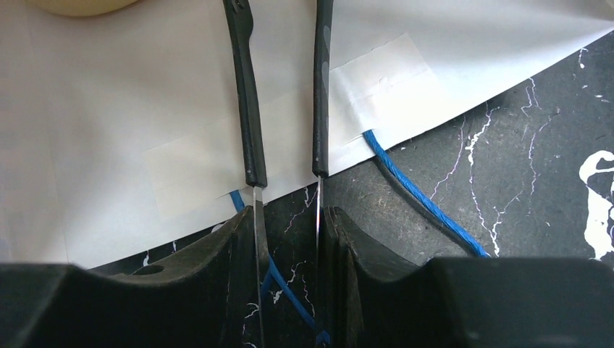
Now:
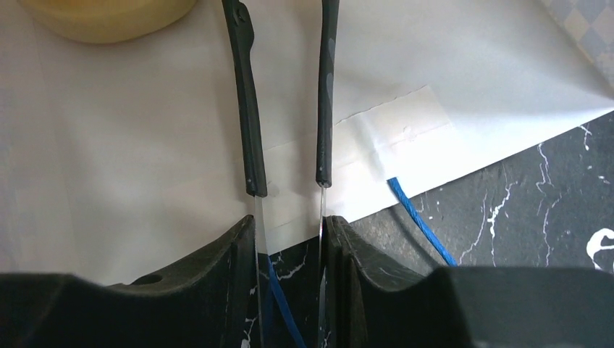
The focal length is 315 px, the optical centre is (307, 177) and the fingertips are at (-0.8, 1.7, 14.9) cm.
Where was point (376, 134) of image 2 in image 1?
[352, 88]
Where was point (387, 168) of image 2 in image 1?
[363, 121]
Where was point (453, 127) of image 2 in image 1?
[432, 73]
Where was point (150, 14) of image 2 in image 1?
out of view
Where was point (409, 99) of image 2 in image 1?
[386, 49]
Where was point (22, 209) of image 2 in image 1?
[6, 167]
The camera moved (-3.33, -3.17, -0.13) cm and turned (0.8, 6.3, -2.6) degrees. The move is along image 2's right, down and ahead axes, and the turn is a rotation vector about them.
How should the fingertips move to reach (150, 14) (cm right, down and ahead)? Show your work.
Match in image 1: out of view, so can't triangulate
Depth ≈ 16.3 cm
Right of the camera = (x - centre x) * depth / focal length = (150 - 307) * 16.3 / 315 = -8.1 cm
Down from the camera = (y - centre y) * depth / focal length = (14 - 177) * 16.3 / 315 = -8.4 cm
From the fingertips = (right, down, depth) - fingertips = (-8.1, -8.4, 16.3) - (-0.8, 1.7, 14.9) = (-7.3, -10.1, 1.4) cm
Would the fingertips close on that exact spot? no
